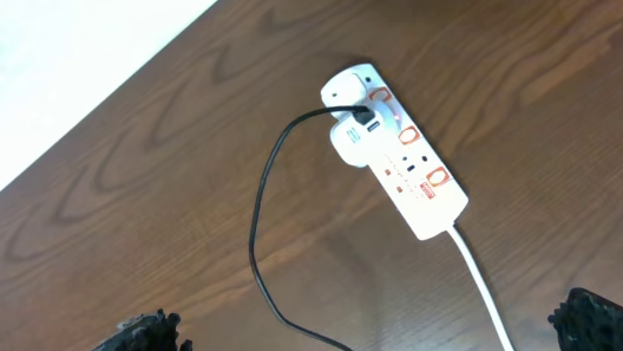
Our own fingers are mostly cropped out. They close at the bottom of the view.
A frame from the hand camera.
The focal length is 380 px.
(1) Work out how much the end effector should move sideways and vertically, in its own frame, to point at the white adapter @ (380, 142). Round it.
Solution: right 2 centimetres, down 4 centimetres
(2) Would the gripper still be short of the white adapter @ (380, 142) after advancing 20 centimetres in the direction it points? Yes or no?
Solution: yes
